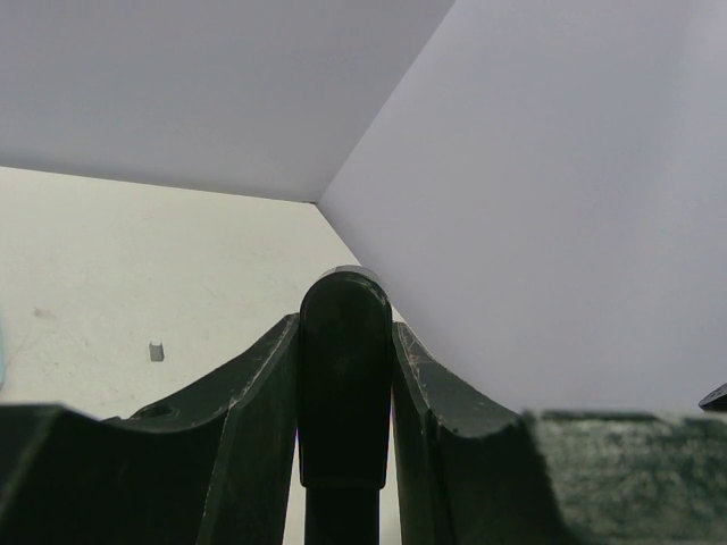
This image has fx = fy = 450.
Looking through the camera, the spot at (666, 186) is about 68.5 centimeters away.
Measured point to point, the spot at (172, 338) and the spot at (519, 107) are 70.0 centimeters apart.
The distance separating the spot at (712, 303) and the spot at (666, 186) is roughly 18.9 centimeters.
With the spot at (172, 338) set to zero depth, the spot at (712, 303) sits at 10.0 centimeters.
The spot at (339, 52) appears at a camera distance of 78.9 centimeters.
The camera sees the spot at (519, 107) at a depth of 80.9 centimeters.
